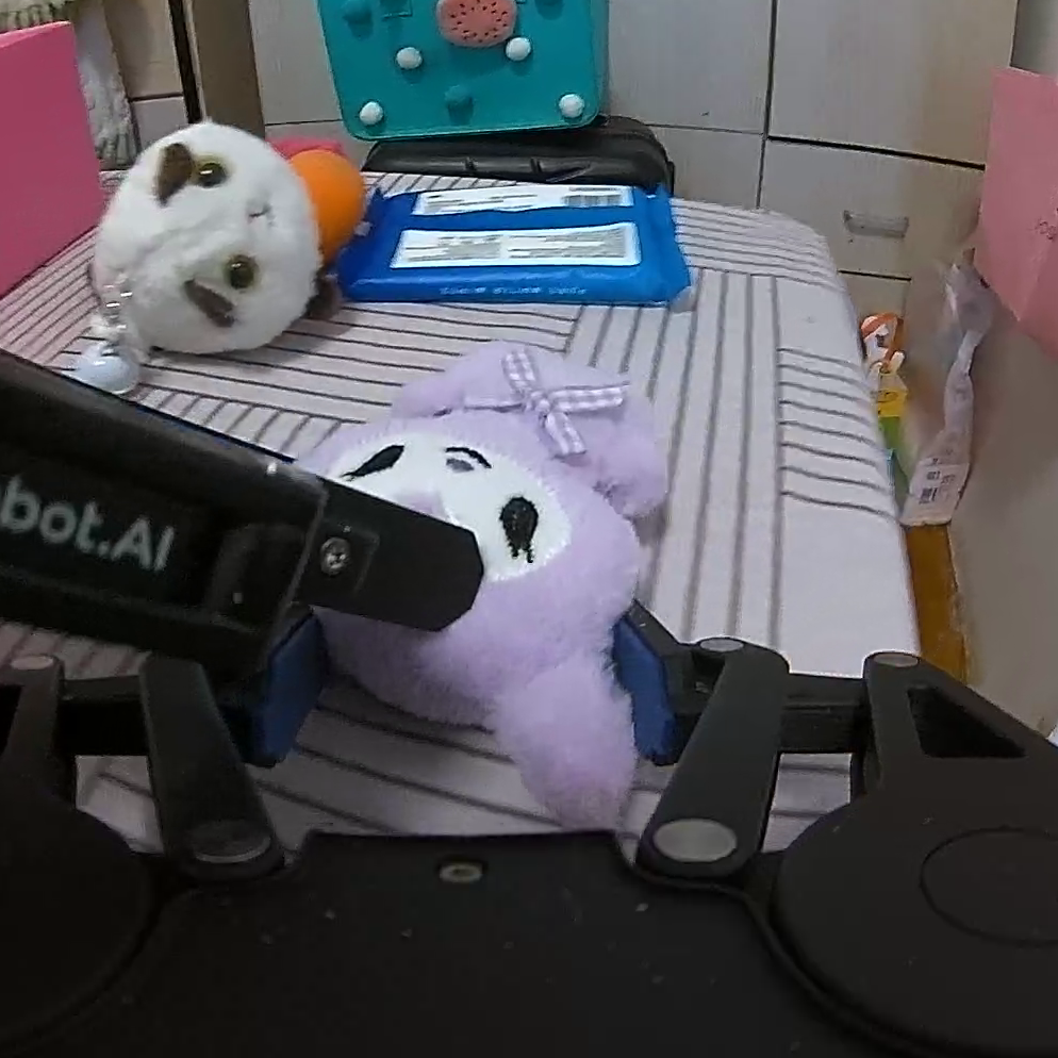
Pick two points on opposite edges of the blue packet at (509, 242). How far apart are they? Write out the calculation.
Real size ≈ 13.0 cm
Endpoints: (353, 241), (678, 245)
Apparent size = √((678 - 353)² + (245 - 241)²) = 325 px
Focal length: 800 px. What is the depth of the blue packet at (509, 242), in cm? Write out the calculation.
Depth = focal length · real size / apparent size = 800 · 13.0 / 325 = 32.0 cm
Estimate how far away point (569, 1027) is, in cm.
3.9
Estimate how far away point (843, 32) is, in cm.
84.3
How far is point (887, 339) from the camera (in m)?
1.017
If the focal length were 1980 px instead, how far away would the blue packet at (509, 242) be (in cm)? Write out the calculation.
Depth = focal length · real size / apparent size = 1980 · 13.0 / 325 = 79.2 cm
